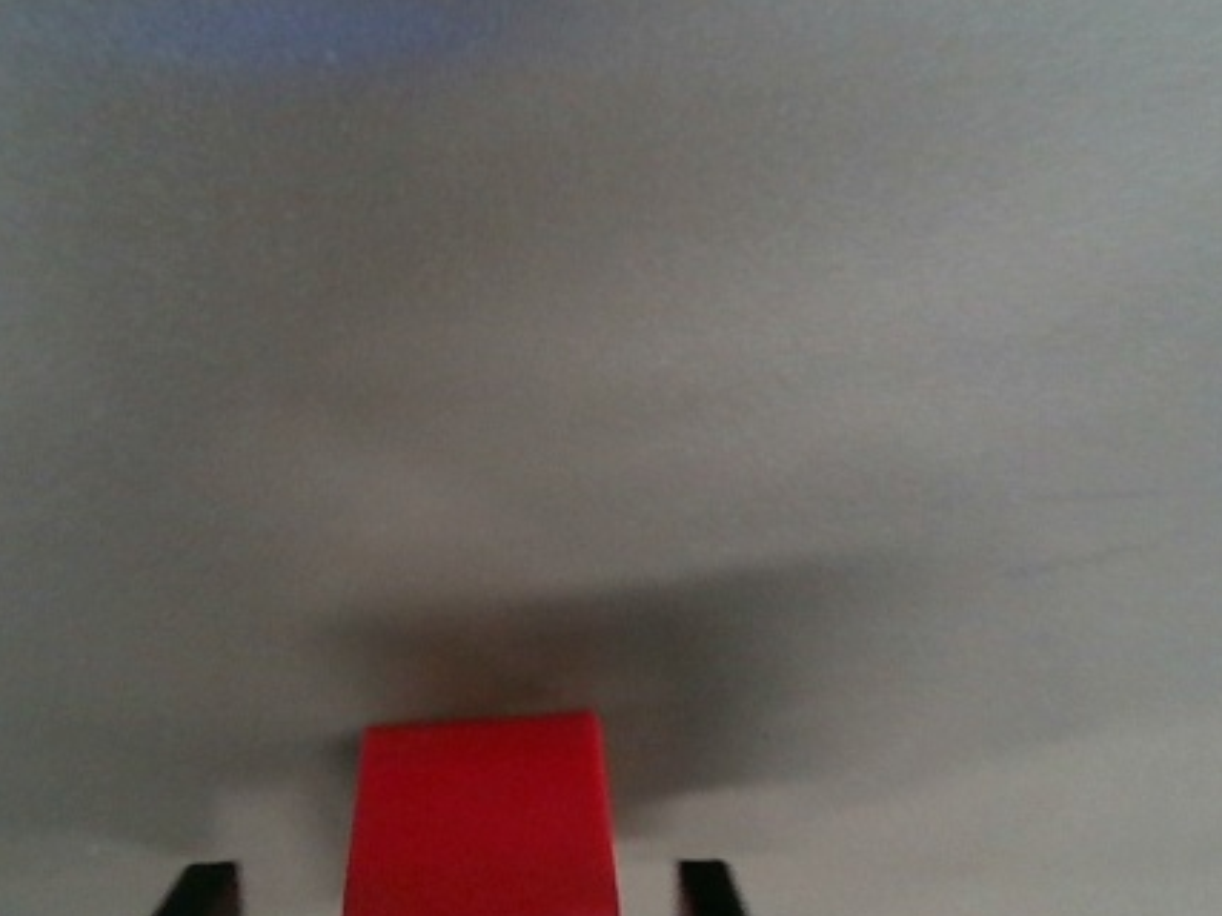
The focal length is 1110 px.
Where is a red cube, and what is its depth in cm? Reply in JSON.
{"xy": [482, 885], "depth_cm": 14.7}
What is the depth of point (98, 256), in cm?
12.1
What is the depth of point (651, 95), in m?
0.11
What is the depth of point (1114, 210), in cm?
12.2
